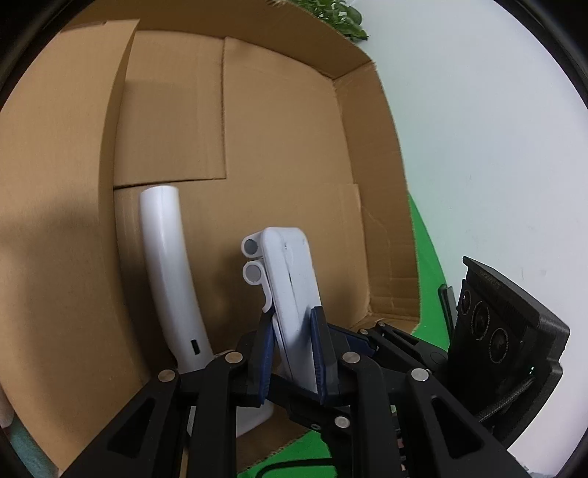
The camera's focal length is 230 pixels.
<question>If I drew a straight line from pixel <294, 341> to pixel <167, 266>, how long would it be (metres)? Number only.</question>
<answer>0.074</answer>
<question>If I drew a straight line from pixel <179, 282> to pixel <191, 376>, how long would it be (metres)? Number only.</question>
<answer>0.048</answer>
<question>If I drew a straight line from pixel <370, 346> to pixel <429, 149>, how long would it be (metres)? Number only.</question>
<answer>0.616</answer>
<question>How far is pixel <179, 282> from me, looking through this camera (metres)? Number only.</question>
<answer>0.102</answer>
